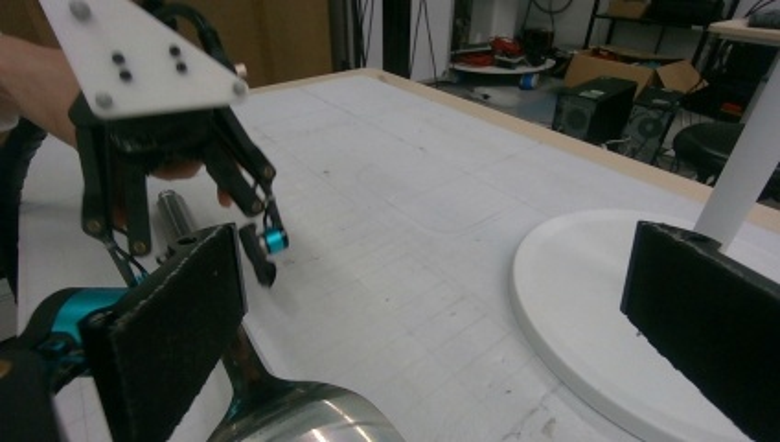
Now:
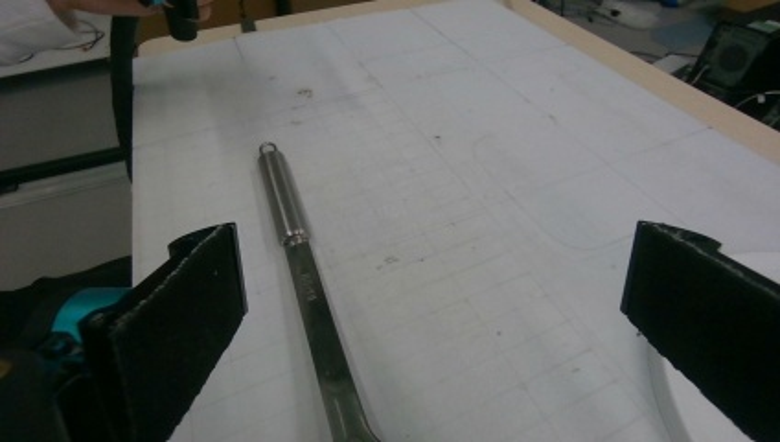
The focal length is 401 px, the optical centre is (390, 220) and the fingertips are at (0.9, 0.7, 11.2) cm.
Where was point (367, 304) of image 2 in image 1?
[268, 298]
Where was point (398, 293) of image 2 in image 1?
[296, 285]
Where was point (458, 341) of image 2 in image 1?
[352, 311]
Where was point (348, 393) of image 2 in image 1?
[251, 359]
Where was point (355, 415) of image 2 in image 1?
[258, 371]
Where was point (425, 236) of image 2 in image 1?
[319, 241]
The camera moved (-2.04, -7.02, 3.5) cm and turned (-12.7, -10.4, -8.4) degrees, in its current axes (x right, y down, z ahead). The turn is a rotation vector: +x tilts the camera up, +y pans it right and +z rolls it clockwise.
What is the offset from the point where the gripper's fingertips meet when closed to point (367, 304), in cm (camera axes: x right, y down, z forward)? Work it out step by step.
In image 1: (268, 298)
Lens distortion: small
Corrected for the turn = (268, 298) rotated by (12.7, 10.4, 8.4) degrees = (342, 195)
Disparity in y = 195 - 304 = -109 px
Pixels from centre = 195 - 220 = -25 px
Depth = (focal length * move down - pixels from centre * move ahead) / disparity = (401 * (-7.02) - (-25) * 3.5) / (-109) = (-2815.02 - (-87.5)) / (-109) = -2727.52 / (-109) = 25.0 cm
Right of the camera = (x - centre x) * depth / focal length = (367 - 390) * 25.0 / 401 = -1.4 cm
Down from the camera = (y - centre y) * depth / focal length = (304 - 220) * 25.0 / 401 = 5.2 cm
From the fingertips = (right, down, depth) - fingertips = (-1.4, 5.2, 25.0) - (0.9, 0.7, 11.2) = (-2.3, 4.5, 13.8) cm
Between the fingers? no
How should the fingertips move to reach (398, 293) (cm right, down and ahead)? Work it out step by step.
In image 1: (296, 285)
Lens distortion: small
Corrected for the turn = (296, 285) rotated by (12.7, 10.4, 8.4) degrees = (369, 186)
Disparity in y = 186 - 293 = -107 px
Pixels from centre = 186 - 220 = -34 px
Depth = (focal length * move down - pixels from centre * move ahead) / disparity = (401 * (-7.02) - (-34) * 3.5) / (-107) = (-2815.02 - (-119)) / (-107) = -2696.02 / (-107) = 25.2 cm
Right of the camera = (x - centre x) * depth / focal length = (398 - 390) * 25.2 / 401 = 0.5 cm
Down from the camera = (y - centre y) * depth / focal length = (293 - 220) * 25.2 / 401 = 4.6 cm
From the fingertips = (right, down, depth) - fingertips = (0.5, 4.6, 25.2) - (0.9, 0.7, 11.2) = (-0.4, 3.9, 14.0) cm
Between the fingers? no
